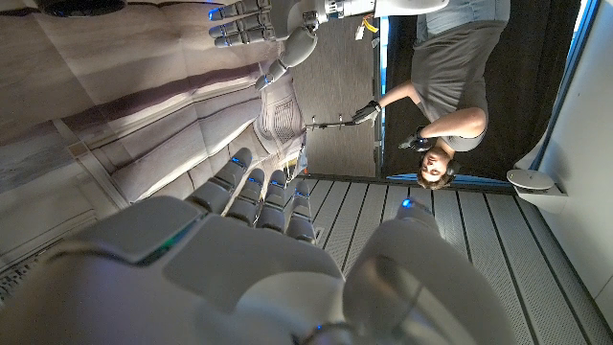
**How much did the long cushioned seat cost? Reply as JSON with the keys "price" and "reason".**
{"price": null, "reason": "The photo can't show what the seat cost."}

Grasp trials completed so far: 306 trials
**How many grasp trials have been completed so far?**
So far, 306 trials have been completed.

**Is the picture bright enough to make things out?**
Yes, it's well lit

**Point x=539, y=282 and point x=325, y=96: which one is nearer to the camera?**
point x=539, y=282

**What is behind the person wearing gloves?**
There is a large dark surface, like a curtain or panel, behind them.

